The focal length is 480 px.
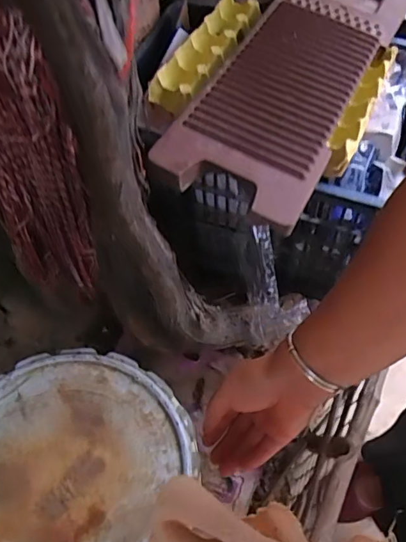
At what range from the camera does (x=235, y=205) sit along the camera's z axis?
2.482ft

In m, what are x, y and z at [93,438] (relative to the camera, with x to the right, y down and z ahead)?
(-0.134, 0.205, 0.583)

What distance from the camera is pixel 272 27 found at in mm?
723

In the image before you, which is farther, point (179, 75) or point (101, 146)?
point (179, 75)

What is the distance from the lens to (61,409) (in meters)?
0.606

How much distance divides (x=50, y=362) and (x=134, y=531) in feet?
0.766

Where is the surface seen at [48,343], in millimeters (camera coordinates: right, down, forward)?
(-307, 144, 954)

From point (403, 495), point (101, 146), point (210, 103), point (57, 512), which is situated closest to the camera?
point (101, 146)

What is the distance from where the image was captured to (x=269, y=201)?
0.554m

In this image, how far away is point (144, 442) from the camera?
582 mm

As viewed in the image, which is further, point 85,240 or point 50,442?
point 85,240

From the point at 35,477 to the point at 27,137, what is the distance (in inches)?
15.49

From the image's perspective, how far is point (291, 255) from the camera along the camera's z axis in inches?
32.75

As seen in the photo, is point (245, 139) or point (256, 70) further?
point (256, 70)

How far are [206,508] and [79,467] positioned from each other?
315 millimetres

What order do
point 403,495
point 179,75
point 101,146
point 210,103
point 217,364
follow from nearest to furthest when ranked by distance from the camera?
point 101,146, point 210,103, point 179,75, point 403,495, point 217,364

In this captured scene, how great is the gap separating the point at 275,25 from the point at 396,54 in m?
0.204

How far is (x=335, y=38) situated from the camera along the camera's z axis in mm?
721

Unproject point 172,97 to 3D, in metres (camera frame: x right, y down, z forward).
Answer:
(-0.042, -0.244, 0.691)

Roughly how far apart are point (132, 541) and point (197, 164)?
43.5cm

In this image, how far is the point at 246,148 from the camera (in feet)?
1.950

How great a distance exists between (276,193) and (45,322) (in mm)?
559

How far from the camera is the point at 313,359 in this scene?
1.208 feet
